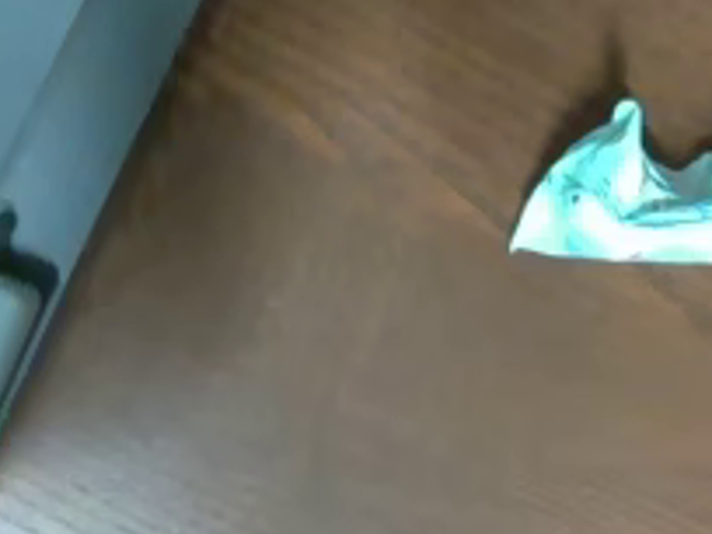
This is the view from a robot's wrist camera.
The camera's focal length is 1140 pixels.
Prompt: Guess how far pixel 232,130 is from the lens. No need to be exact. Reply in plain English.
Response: Along the camera's viewing axis, pixel 232,130 is 485 mm out.

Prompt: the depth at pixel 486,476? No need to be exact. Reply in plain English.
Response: Measured from the camera, pixel 486,476 is 482 mm away.

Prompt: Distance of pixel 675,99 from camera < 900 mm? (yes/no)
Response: Yes

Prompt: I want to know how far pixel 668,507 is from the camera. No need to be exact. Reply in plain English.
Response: In camera coordinates, pixel 668,507 has a depth of 487 mm.

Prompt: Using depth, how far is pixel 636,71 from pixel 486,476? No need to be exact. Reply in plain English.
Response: The distance from pixel 636,71 to pixel 486,476 is 193 mm.

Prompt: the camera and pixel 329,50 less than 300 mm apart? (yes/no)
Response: No

